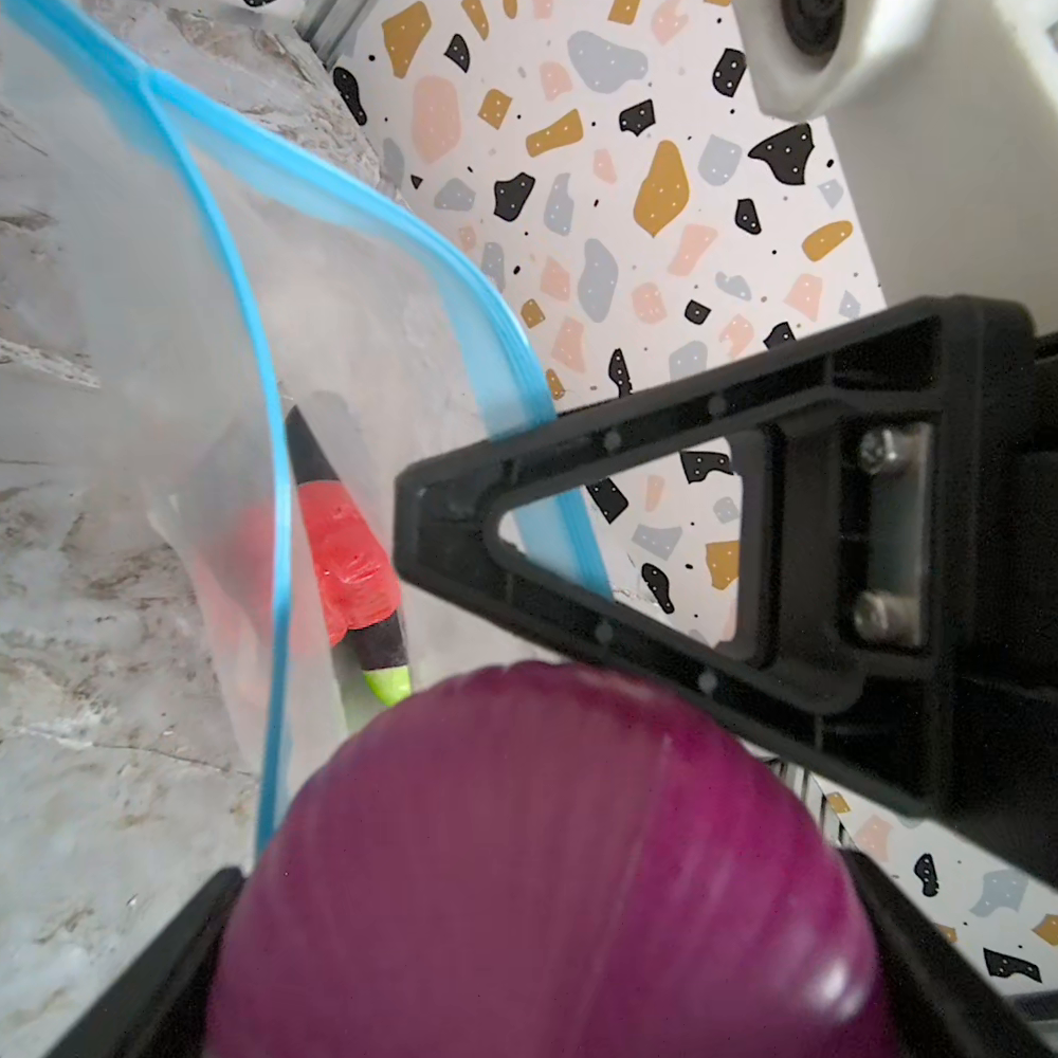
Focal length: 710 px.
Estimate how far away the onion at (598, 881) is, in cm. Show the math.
Physical span: about 6.2 cm
Edges: (249, 881), (852, 881)
Span in pixels = 852 - 249 = 603 px
Distance = focal length * physical span / span in pixels = 710 * 6.2 / 603 = 7.3 cm
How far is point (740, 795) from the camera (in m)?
0.072
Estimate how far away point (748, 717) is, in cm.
9.8
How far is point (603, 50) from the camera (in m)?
0.541
